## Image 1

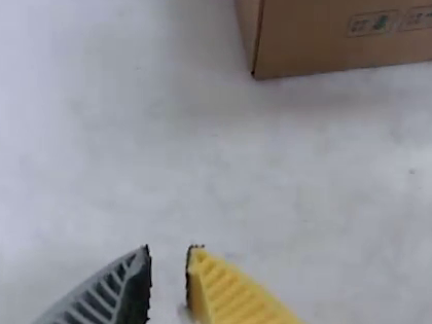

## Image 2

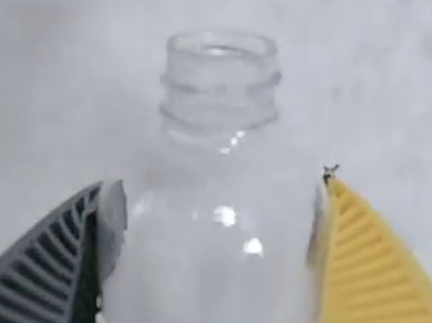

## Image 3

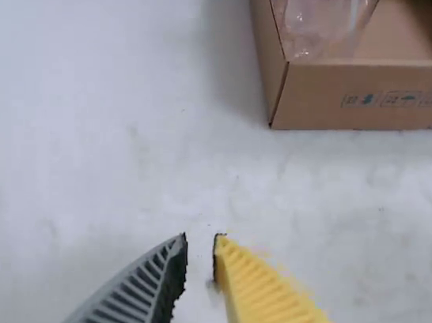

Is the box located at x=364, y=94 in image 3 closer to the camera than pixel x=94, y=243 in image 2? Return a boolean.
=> False
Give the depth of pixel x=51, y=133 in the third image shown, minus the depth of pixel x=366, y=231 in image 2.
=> 3.5 in
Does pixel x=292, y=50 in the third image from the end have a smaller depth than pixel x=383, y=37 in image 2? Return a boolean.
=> False
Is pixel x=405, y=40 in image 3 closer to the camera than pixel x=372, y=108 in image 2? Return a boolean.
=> False
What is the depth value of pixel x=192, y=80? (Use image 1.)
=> About 8.1 in
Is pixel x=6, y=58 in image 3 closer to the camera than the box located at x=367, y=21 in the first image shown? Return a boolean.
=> False
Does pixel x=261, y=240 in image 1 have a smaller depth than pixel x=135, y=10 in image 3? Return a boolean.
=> True
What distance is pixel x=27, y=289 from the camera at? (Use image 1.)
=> About 6.4 in
